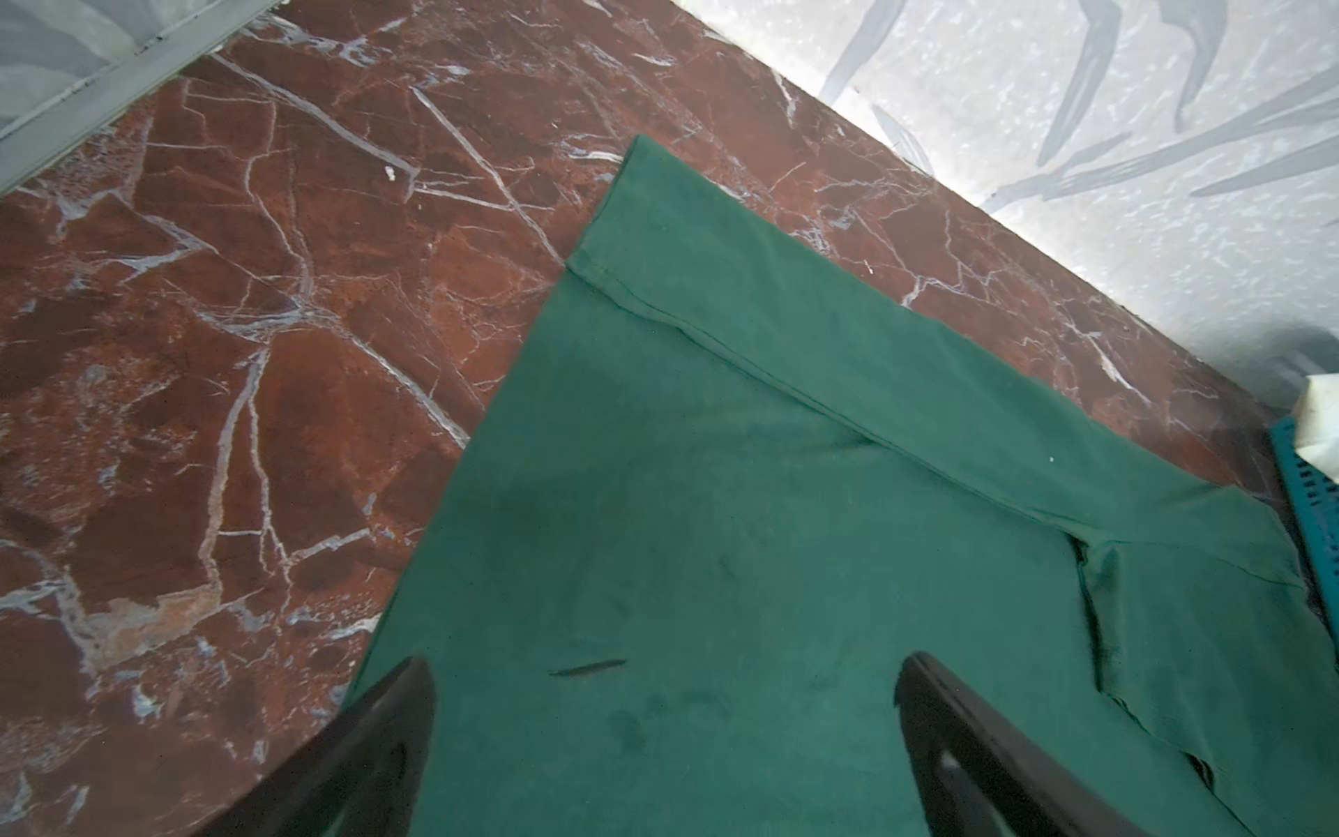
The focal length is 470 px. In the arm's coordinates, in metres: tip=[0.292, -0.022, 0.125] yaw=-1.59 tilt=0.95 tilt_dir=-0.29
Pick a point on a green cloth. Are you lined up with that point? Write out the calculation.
Green cloth: at (764, 489)
Going straight down, the gripper lands at: (559, 670)
Gap right in the image ≈ 0.103 m
Gap up in the image ≈ 0.081 m
Image right, in the arm's axes = (cos(yaw), sin(yaw)) = (cos(-1.59), sin(-1.59)) = (-0.019, -1.000)
Image up, in the arm's axes = (-sin(yaw), cos(yaw)) = (1.000, -0.019)
Move = gap right * image right + gap up * image up = 0.103 * (-0.019, -1.000) + 0.081 * (1.000, -0.019) = (0.079, -0.105) m
Goal = tip + move = (0.292, -0.022) + (0.079, -0.105) = (0.371, -0.127) m
Length of the move = sqrt(0.079^2 + (-0.105)^2) = 0.131 m
Lined up (within 0.02 m)? 0.131 >= 0.02, so no
